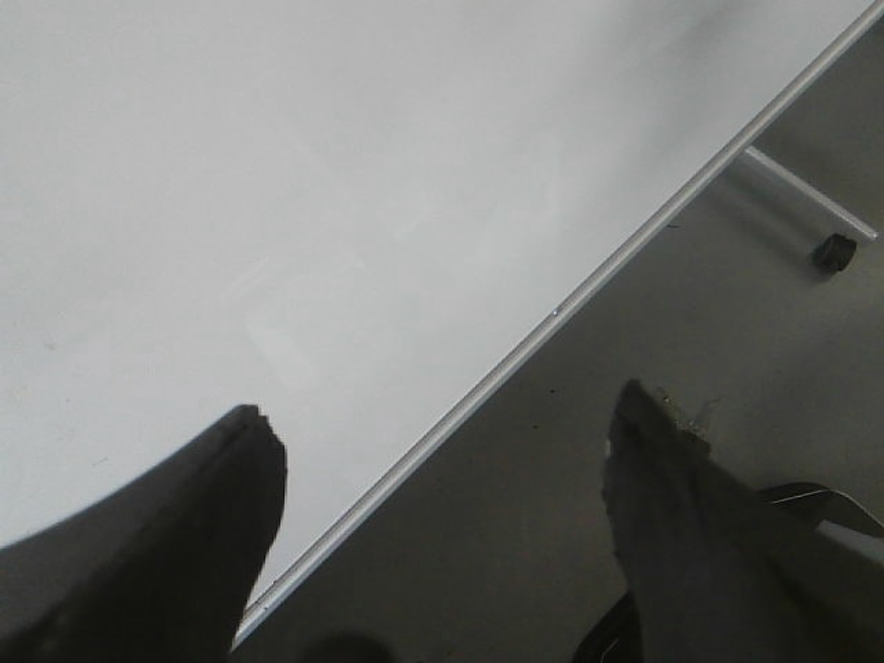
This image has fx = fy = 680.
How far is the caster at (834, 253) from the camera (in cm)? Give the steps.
Physical size ≈ 5.8 cm
Edges: (823, 242), (847, 266)
Size in the image = √((847 − 823)² + (266 − 242)²) = 34 px
Distance = focal length × physical size ÷ size in the image = 680 × 5.8 ÷ 34 = 116.0 cm
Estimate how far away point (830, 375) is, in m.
1.146
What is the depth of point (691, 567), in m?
0.086
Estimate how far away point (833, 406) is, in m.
1.124
